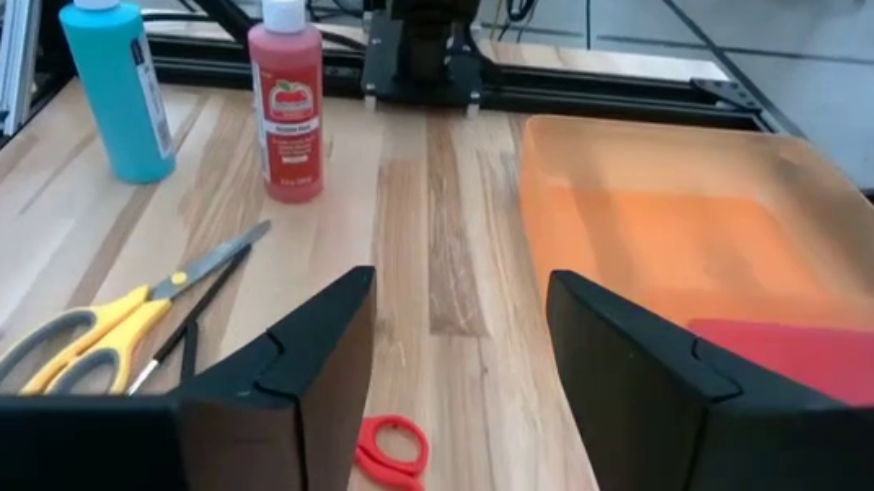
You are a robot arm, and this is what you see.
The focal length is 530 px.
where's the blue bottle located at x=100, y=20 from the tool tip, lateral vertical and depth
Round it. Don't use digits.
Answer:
Twenty-two centimetres left, five centimetres up and twenty-seven centimetres forward
